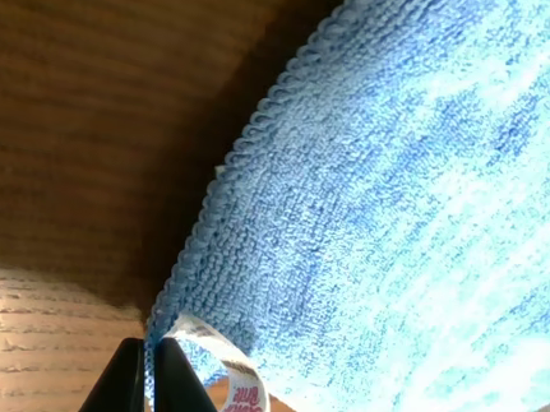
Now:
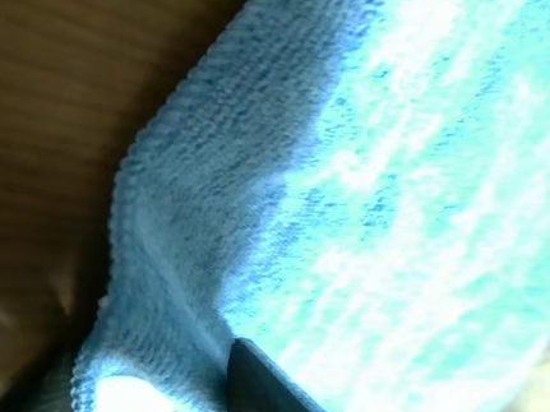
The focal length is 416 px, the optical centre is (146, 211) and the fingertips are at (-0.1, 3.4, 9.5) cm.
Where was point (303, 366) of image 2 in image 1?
[400, 292]
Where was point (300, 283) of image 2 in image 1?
[418, 202]
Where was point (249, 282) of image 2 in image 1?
[373, 192]
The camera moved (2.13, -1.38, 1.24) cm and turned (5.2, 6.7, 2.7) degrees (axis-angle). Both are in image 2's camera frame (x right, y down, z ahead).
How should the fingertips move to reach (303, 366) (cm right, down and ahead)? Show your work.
Same point in image 1: (400, 292)
Lens distortion: small
Corrected for the turn = (400, 292) rotated by (-5.2, -6.7, -2.7) degrees = (346, 315)
Shift in y = 315 − 366 = -51 px
Pixels from centre = 315 − 211 = 104 px
Depth = (focal length × move down − pixels from centre × move ahead) ÷ shift = (416 × (-1.38) − 104 × 1.24) ÷ (-51) = (-574.08 − 128.96) ÷ (-51) = -703.04 ÷ (-51) = 13.8 cm
Right of the camera = (x − centre x) × depth ÷ focal length = (303 − 146) × 13.8 ÷ 416 = 5.2 cm
Down from the camera = (y − centre y) × depth ÷ focal length = (366 − 211) × 13.8 ÷ 416 = 5.1 cm
From the fingertips = (right, down, depth) − fingertips = (5.2, 5.1, 13.8) − (-0.1, 3.4, 9.5) = (5.3, 1.7, 4.3) cm
Between the fingers? no
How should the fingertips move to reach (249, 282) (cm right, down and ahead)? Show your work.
Same point in image 1: (373, 192)
Lens distortion: small
Corrected for the turn = (373, 192) rotated by (-5.2, -6.7, -2.7) degrees = (313, 221)
Shift in x = 313 − 249 = 64 px
Pixels from centre = 313 − 146 = 167 px
Depth = (focal length × move right − pixels from centre × move ahead) ÷ shift = (416 × 2.13 − 167 × 1.24) ÷ 64 = (886.08 − 207.08) ÷ 64 = 679 ÷ 64 = 10.6 cm
Right of the camera = (x − centre x) × depth ÷ focal length = (249 − 146) × 10.6 ÷ 416 = 2.6 cm
Down from the camera = (y − centre y) × depth ÷ focal length = (282 − 211) × 10.6 ÷ 416 = 1.8 cm
From the fingertips = (right, down, depth) − fingertips = (2.6, 1.8, 10.6) − (-0.1, 3.4, 9.5) = (2.7, -1.6, 1.1) cm
Between the fingers? no
